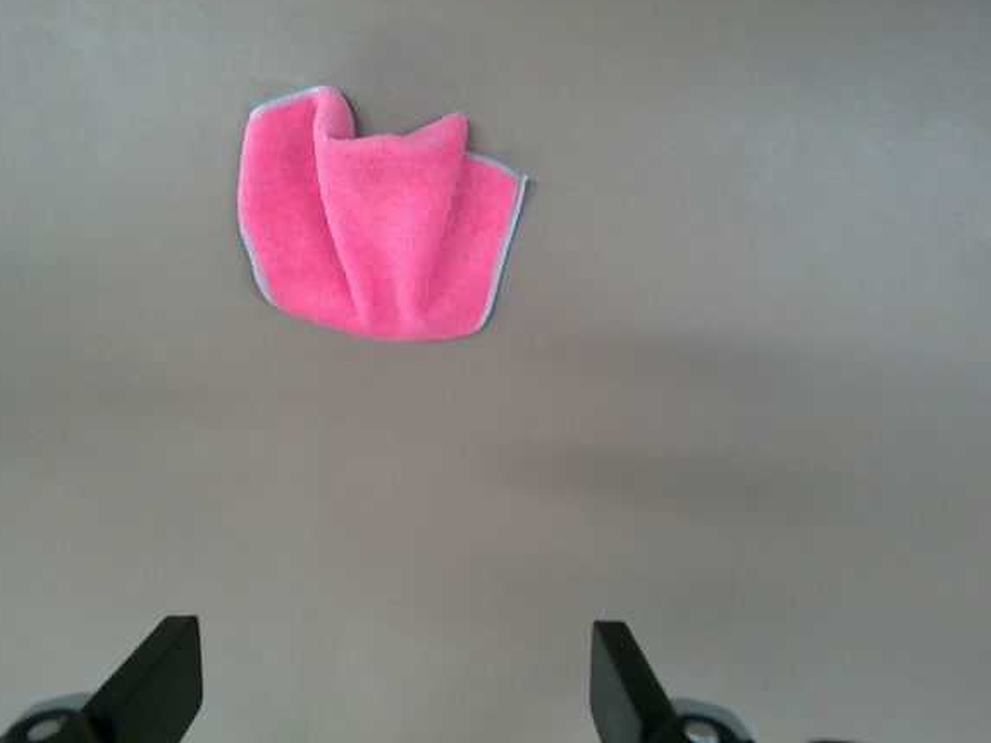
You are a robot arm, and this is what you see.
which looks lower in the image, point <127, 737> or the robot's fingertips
point <127, 737>

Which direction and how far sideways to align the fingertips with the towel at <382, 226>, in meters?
0.030 to the left

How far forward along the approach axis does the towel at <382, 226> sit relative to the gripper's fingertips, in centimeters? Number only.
31.1

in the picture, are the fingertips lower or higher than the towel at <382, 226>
lower

